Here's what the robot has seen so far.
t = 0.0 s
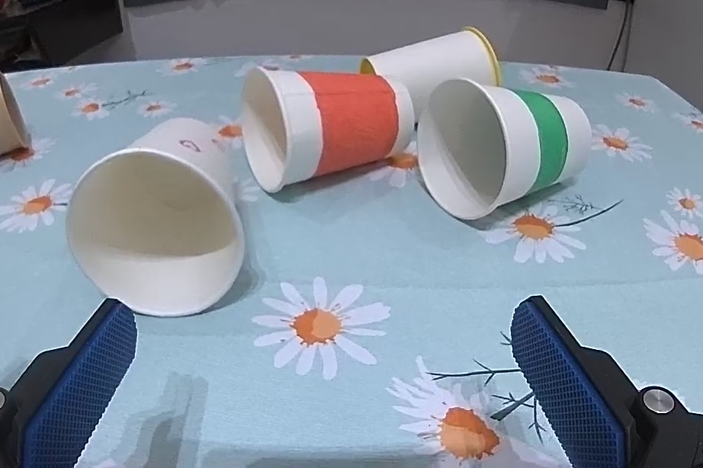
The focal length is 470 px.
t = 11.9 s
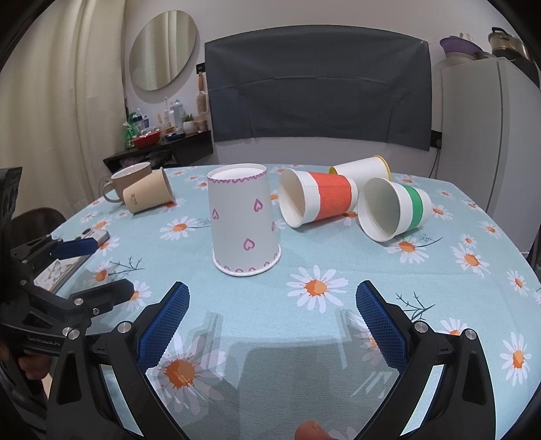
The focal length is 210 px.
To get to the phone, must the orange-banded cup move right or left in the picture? left
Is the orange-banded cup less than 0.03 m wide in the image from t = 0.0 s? No
